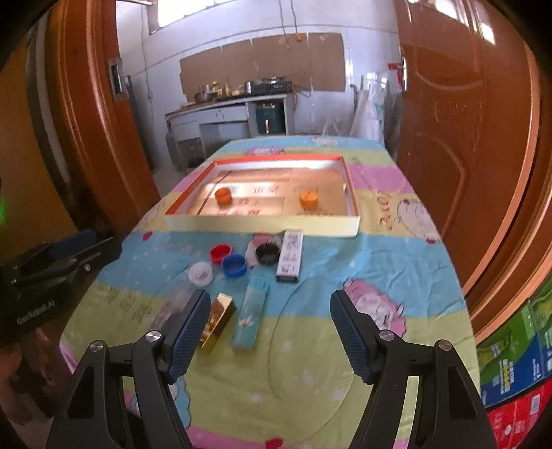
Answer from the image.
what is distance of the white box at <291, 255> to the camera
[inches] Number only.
9.8
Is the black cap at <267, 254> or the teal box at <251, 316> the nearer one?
teal box
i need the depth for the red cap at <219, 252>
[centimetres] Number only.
27.4
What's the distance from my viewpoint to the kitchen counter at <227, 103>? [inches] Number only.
59.1
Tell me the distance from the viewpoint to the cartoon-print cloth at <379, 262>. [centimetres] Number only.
23.7
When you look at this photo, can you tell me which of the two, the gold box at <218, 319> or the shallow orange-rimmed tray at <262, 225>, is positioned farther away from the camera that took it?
shallow orange-rimmed tray
